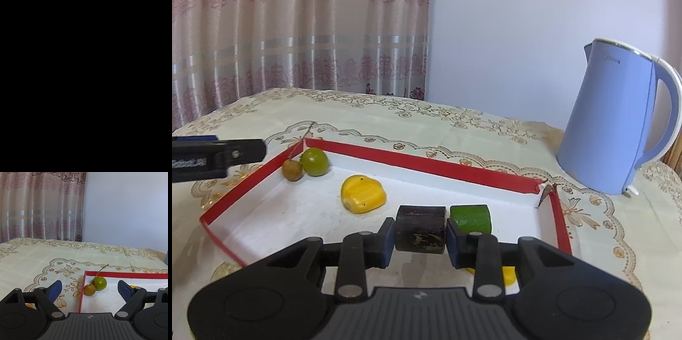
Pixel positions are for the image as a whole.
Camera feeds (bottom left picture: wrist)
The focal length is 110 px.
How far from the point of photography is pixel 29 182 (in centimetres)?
66.3

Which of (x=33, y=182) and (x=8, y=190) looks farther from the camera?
(x=33, y=182)

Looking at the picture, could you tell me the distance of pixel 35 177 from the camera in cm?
71.6

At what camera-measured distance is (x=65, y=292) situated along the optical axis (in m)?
0.253

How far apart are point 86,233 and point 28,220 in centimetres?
71.9

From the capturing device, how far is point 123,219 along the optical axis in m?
1.080

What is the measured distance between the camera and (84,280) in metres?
0.257

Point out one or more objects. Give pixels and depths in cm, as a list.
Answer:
- green round fruit (100, 283): 25.1 cm

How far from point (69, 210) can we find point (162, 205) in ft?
3.246

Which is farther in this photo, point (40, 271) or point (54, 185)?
point (54, 185)

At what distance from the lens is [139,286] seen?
27.5 cm

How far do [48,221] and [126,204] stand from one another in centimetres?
79.5

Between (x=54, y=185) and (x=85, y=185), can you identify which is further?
(x=85, y=185)

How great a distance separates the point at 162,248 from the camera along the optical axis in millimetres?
970

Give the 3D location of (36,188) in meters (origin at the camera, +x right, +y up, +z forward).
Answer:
(-0.420, 0.572, 0.765)

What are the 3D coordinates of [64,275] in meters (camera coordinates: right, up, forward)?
(-0.057, -0.057, 0.316)

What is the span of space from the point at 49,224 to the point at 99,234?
58.5 centimetres

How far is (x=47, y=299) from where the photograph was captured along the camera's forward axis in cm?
7.8
